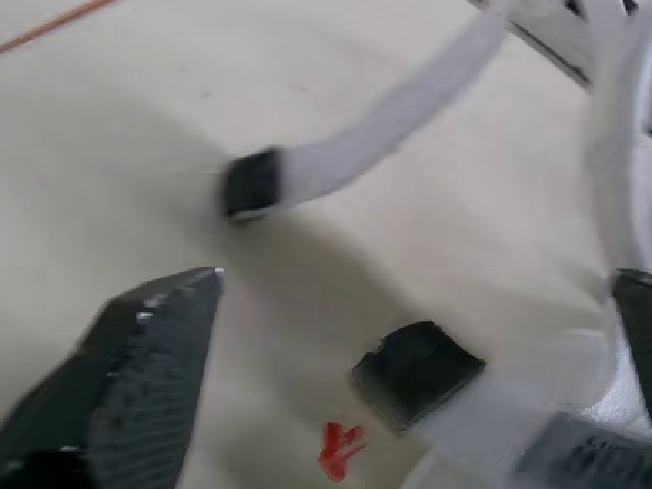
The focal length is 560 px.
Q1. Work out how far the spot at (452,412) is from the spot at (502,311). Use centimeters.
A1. 6.0 cm

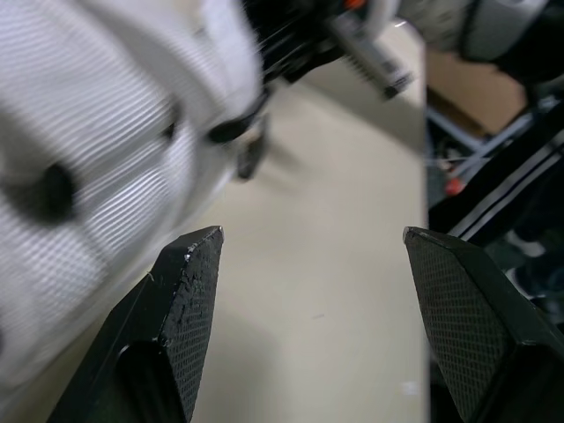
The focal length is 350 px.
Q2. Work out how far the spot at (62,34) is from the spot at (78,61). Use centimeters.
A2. 0.6 cm

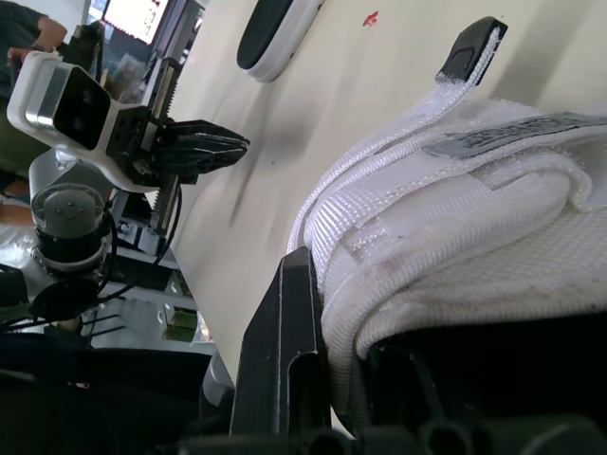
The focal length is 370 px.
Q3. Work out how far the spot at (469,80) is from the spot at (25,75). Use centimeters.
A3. 24.2 cm

